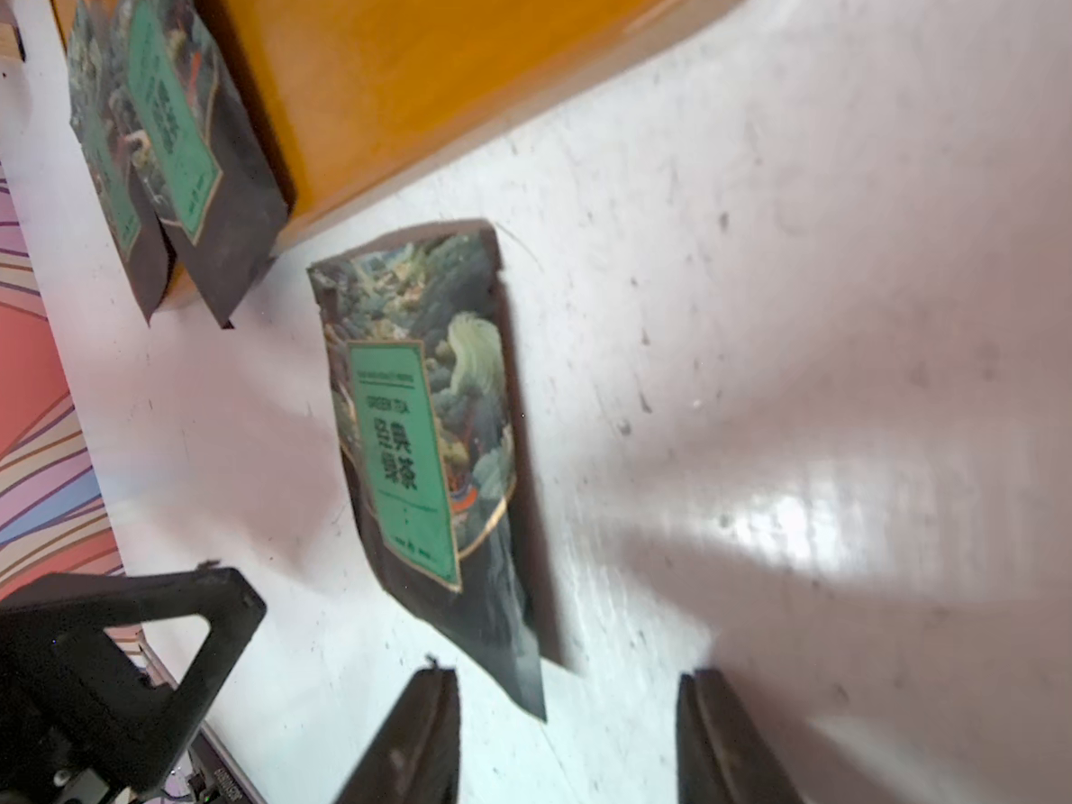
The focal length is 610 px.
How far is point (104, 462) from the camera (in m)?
0.50
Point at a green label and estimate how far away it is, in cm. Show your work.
Location: (394, 408)
Endpoints: (378, 343), (420, 568)
Span in pixels = sqrt((420 - 378)^2 + (568 - 343)^2) = 229 px
Real span: about 4.9 cm
Distance = focal length * real span / span in pixels = 610 * 4.9 / 229 = 13.1 cm
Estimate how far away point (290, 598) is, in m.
0.24
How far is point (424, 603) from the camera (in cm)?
14.6
